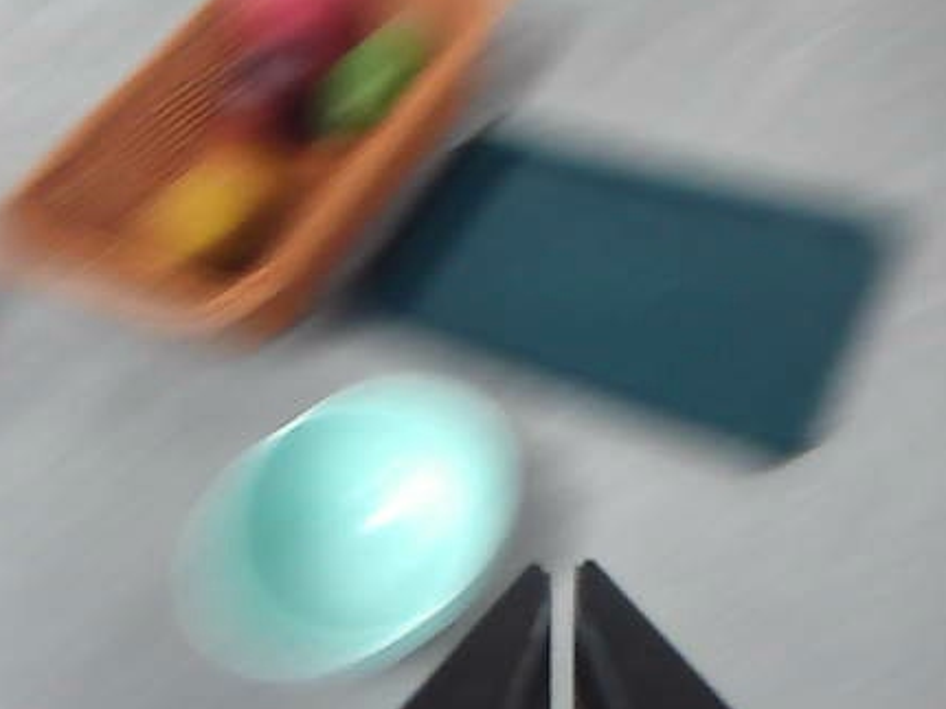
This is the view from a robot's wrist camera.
**how long the bowl located at 352,530 is?**
0.172 m.

**Give your best guess for how wide the bowl located at 352,530 is.**
0.113 m.

**Let me know the depth of the bowl located at 352,530.**
0.460 m.

